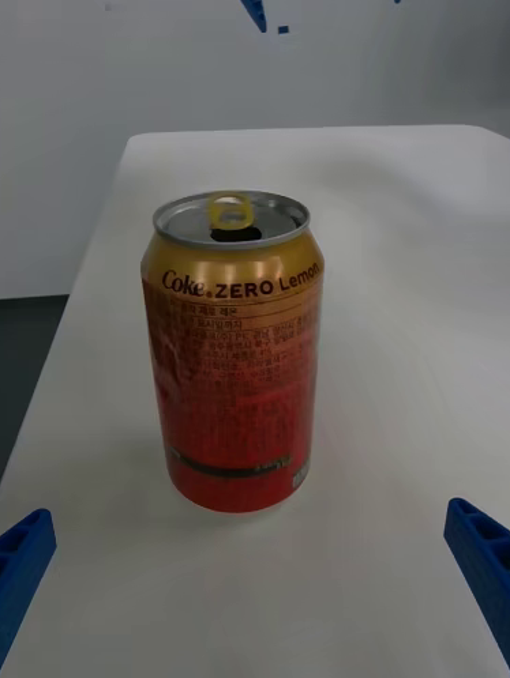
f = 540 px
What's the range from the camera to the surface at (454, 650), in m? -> Its depth is about 0.178 m.
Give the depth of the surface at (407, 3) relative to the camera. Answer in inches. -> The depth is 60.4 in.
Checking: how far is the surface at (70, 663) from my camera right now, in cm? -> It's about 17.3 cm away.
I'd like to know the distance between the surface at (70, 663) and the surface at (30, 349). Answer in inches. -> Approximately 72.4 in.
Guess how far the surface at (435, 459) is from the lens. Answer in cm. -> The depth is 25.9 cm.
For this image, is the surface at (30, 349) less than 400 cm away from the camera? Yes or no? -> Yes.
